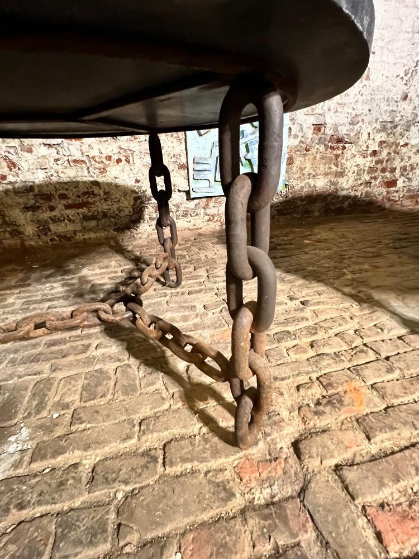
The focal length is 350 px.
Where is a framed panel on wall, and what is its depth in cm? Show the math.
Pixel: (210, 158)
Opposite edges: (188, 169), (287, 138)
Size in pixels = √((287 - 188)² + (169 - 138)²) = 104 px
True size ≈ 80.0 cm
Distance from the camera = focal length × true size / size in pixels = 350 × 80.0 / 104 = 269.2 cm
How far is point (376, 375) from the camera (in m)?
1.149
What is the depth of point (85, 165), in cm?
245.5
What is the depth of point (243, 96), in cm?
72.8
